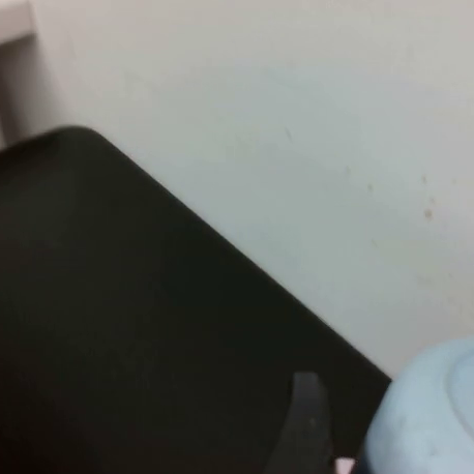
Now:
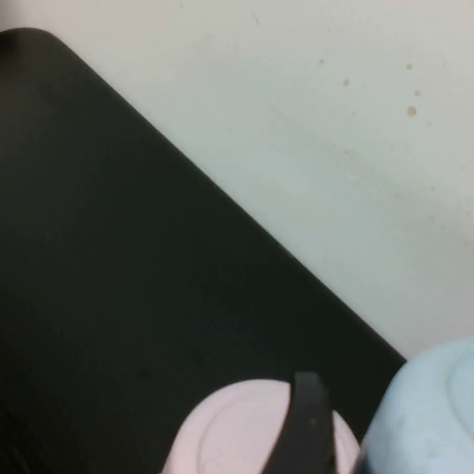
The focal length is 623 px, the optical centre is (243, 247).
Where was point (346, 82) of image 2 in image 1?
[370, 192]
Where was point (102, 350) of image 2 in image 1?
[179, 424]
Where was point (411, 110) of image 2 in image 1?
[426, 216]
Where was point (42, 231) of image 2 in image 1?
[117, 321]
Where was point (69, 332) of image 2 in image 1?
[150, 410]
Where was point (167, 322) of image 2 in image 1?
[229, 396]
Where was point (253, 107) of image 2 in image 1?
[289, 205]
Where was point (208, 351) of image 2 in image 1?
[267, 420]
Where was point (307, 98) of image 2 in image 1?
[337, 202]
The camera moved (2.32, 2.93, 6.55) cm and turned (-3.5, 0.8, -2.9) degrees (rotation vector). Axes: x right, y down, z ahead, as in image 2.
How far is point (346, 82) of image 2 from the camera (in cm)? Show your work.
Same point in image 1: (370, 192)
Lens distortion: small
Corrected for the turn = (370, 192) rotated by (3.5, -0.8, 2.9) degrees = (365, 160)
Shift in y = 160 - 82 = 78 px
Pixels from centre = 160 - 247 = -87 px
Depth = (focal length * move down - pixels from centre * move ahead) / shift = (623 * 2.93 - (-87) * 6.55) / 78 = (1825.39 - (-569.85)) / 78 = 2395.24 / 78 = 30.7 cm
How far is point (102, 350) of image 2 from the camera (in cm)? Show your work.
Same point in image 1: (179, 424)
Lens distortion: small
Corrected for the turn = (179, 424) rotated by (3.5, -0.8, 2.9) degrees = (163, 380)
Shift in x = 163 - 102 = 61 px
Pixels from centre = 163 - 243 = -80 px
Depth = (focal length * move right - pixels from centre * move ahead) / shift = (623 * 2.32 - (-80) * 6.55) / 61 = (1445.36 - (-524)) / 61 = 1969.36 / 61 = 32.3 cm
